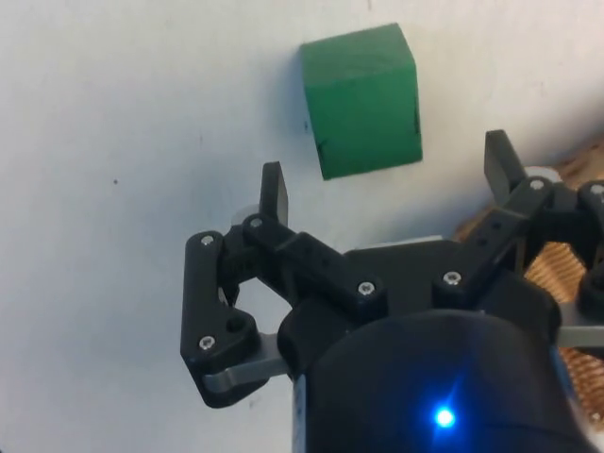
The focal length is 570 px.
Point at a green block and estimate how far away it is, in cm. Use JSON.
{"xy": [360, 75], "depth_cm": 24.8}
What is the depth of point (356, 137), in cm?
26.4
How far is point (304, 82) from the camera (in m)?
0.25
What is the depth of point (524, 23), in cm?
28.5
